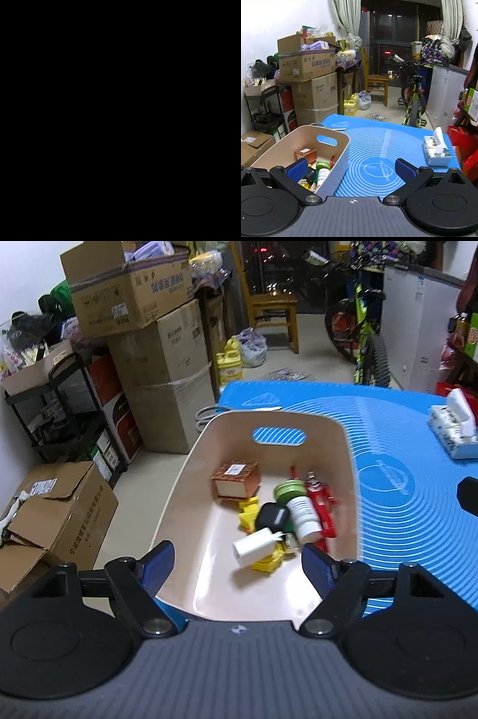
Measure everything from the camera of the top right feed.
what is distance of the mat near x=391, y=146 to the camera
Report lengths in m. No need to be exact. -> 0.55
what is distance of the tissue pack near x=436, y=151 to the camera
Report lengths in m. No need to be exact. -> 0.42
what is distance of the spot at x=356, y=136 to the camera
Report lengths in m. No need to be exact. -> 0.61
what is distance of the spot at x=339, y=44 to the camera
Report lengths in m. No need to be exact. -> 1.78
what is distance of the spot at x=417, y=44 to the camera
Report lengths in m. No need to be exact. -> 2.16
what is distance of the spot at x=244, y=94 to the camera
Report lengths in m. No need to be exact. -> 0.90
